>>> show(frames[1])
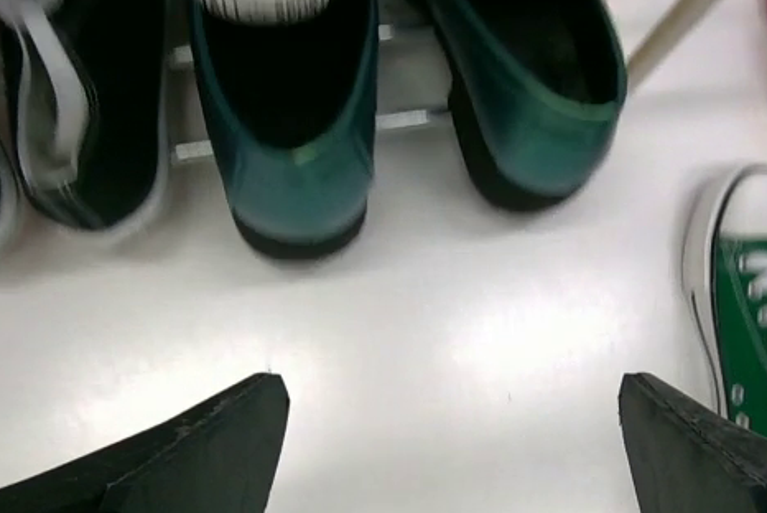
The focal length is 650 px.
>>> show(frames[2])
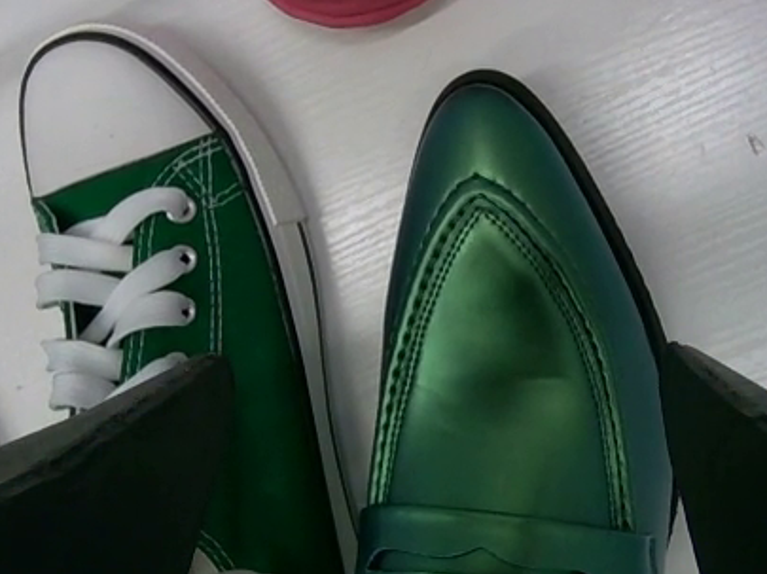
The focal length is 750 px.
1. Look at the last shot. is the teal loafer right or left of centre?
Right.
